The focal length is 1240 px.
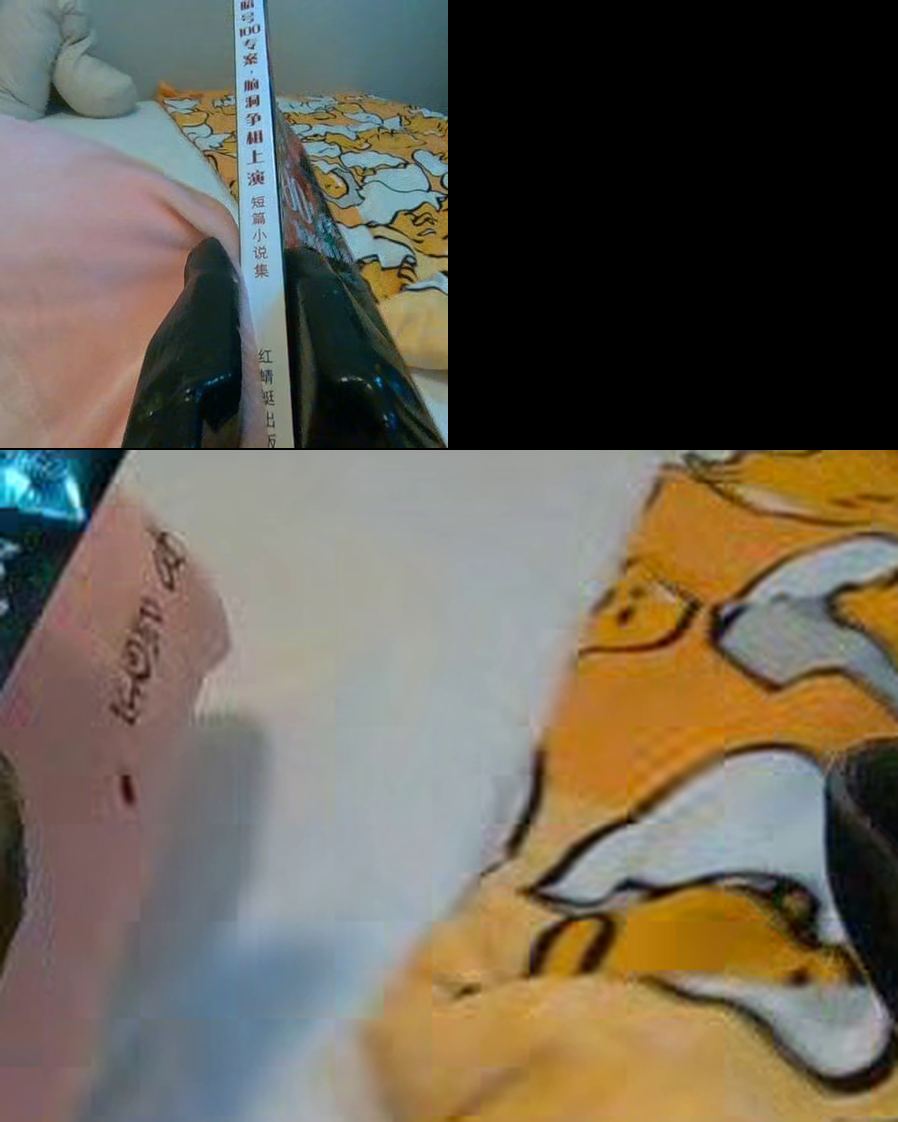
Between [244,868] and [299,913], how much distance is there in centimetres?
3.4

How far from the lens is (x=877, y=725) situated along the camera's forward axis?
0.477 meters

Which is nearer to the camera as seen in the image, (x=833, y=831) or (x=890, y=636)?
(x=833, y=831)

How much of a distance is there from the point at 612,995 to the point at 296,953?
0.124 metres

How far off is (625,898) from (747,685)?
6.22 inches

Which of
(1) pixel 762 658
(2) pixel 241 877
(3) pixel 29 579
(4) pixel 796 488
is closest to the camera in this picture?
(3) pixel 29 579

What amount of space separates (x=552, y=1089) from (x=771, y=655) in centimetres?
29.1

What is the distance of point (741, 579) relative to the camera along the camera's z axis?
60.5 cm

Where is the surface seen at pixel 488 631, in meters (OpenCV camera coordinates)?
(0.017, -0.073, 0.588)

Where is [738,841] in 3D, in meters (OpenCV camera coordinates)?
(0.091, 0.017, 0.413)

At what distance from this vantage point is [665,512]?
685 mm

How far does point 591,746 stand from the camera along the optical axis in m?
0.479

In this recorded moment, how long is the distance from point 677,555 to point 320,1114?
0.392 meters

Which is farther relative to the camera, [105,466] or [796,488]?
[796,488]

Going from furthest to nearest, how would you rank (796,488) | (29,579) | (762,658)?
(796,488), (762,658), (29,579)

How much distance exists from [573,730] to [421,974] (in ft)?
0.599

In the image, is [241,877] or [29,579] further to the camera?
[241,877]

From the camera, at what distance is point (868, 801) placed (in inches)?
3.89

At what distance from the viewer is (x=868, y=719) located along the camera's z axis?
48.0 cm

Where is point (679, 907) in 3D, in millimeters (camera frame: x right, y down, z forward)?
(65, 34, 367)

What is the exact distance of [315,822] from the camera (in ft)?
1.502

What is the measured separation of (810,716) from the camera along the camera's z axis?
47.9 centimetres

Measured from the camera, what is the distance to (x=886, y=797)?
9.6cm
